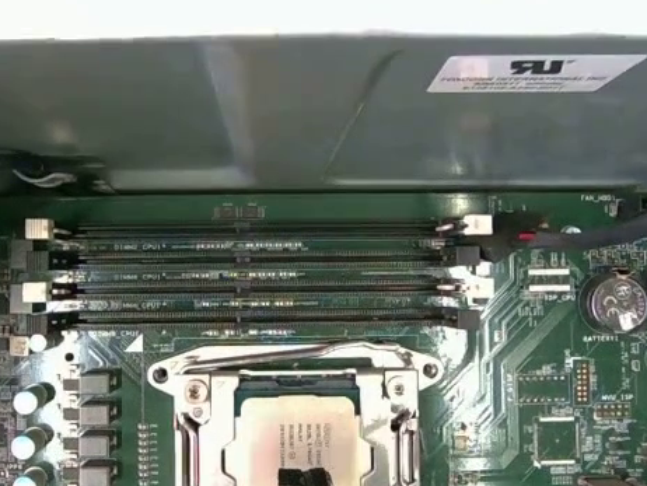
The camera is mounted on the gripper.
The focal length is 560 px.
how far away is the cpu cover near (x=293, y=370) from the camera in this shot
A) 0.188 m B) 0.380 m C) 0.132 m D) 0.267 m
A
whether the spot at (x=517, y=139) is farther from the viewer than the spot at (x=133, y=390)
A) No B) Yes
A
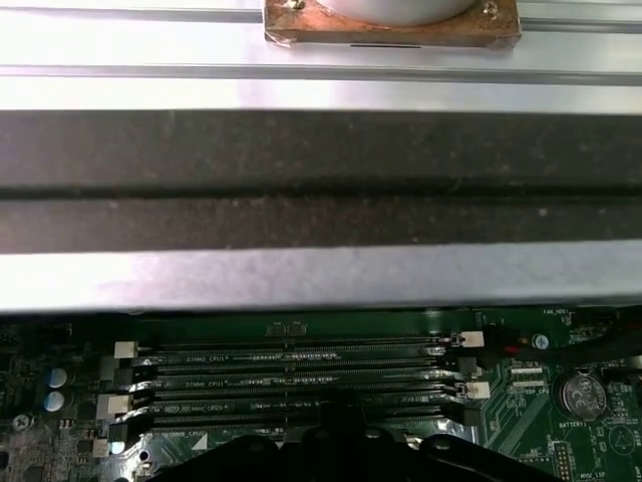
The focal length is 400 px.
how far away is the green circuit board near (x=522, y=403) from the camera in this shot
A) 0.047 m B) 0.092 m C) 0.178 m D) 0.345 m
C
